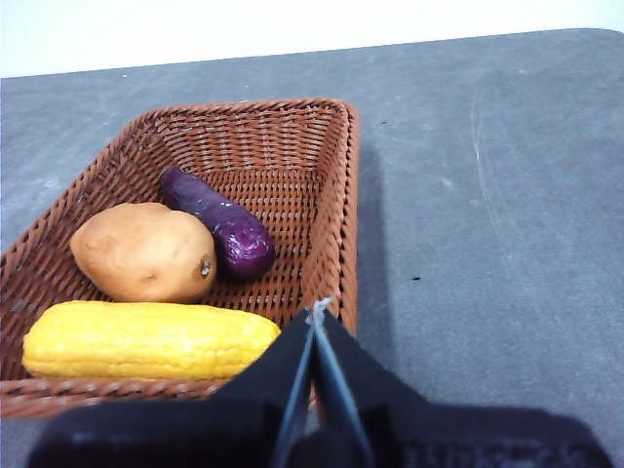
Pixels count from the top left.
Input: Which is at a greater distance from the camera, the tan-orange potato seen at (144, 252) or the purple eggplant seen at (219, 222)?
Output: It would be the purple eggplant.
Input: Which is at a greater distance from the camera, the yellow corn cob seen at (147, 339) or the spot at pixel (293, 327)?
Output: It would be the yellow corn cob seen at (147, 339).
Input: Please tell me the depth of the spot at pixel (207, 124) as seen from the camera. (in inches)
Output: 14.8 inches.
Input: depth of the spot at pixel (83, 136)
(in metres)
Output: Looks like 0.508 metres.
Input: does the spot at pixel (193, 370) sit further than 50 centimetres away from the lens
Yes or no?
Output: no
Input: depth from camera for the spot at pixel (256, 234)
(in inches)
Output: 10.4 inches or so.
